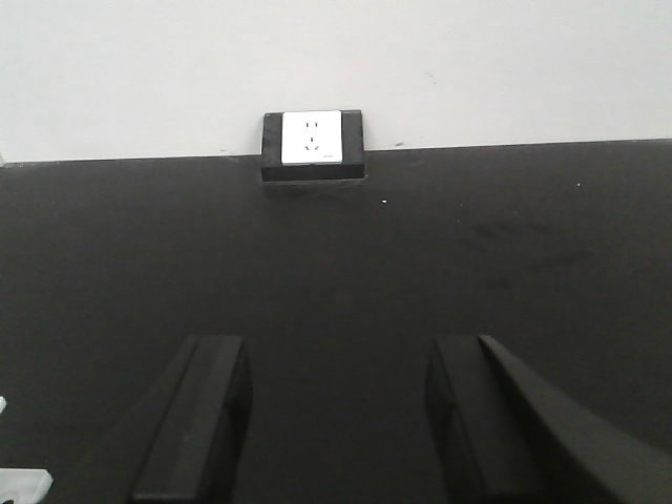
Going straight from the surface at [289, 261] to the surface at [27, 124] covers 20 inches.
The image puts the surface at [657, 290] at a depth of 20 inches.
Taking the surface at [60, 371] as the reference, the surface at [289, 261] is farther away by 4 inches.
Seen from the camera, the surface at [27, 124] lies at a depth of 31 inches.
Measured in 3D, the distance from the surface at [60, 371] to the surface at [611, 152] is 30 inches.
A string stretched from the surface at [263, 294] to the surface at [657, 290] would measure 16 inches.
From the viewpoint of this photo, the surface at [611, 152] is 30 inches away.
